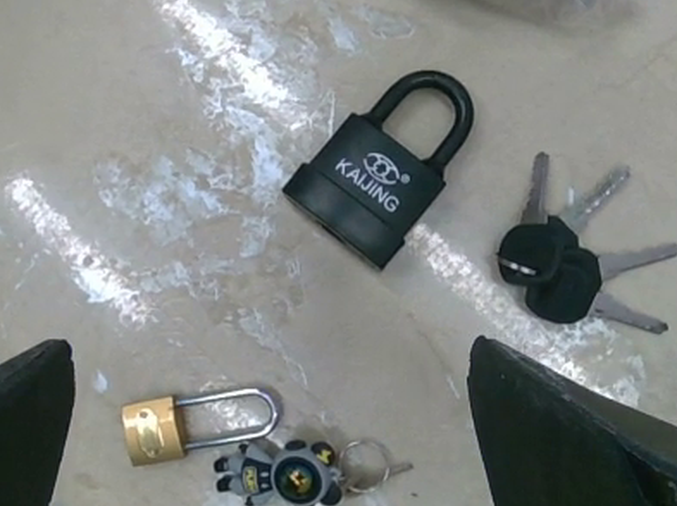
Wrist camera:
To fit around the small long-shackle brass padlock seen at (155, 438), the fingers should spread 2.4 cm.
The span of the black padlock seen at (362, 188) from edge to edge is 5.1 cm.
